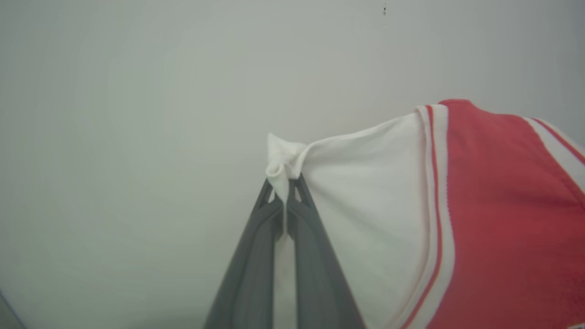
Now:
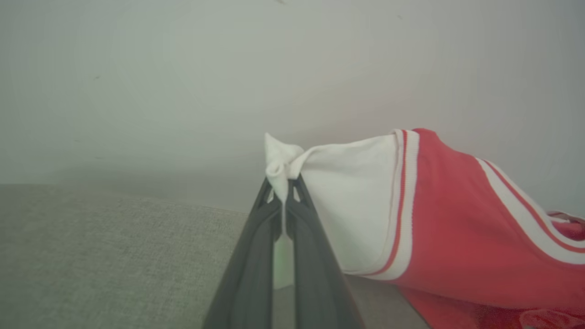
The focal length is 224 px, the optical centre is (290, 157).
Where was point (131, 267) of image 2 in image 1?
out of view
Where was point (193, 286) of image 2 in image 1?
out of view
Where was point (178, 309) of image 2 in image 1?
out of view
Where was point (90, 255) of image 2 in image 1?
out of view
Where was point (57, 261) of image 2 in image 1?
out of view
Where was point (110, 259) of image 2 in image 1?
out of view
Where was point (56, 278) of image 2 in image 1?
out of view
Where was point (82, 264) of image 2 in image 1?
out of view
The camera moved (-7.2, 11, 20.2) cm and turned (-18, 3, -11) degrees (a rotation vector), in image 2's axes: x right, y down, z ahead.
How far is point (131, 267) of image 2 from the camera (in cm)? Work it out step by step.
Match in image 1: out of view, so can't triangulate
Depth: about 15.1 cm
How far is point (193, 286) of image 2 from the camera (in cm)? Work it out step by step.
Match in image 1: out of view, so can't triangulate
Depth: about 15.0 cm
